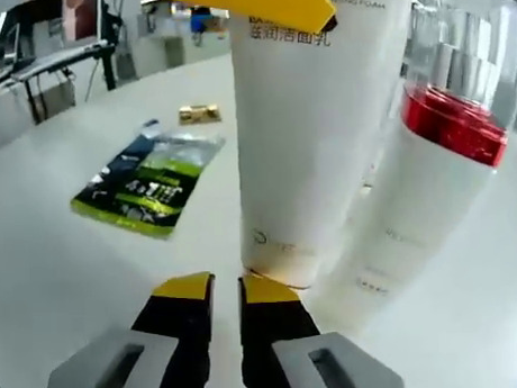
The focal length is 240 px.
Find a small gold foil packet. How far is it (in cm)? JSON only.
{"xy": [191, 114], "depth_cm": 36.8}
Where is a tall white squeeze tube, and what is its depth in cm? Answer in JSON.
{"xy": [314, 92], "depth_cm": 5.9}
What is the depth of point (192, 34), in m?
2.62
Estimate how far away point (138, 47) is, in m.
3.18
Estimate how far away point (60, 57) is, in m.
0.45
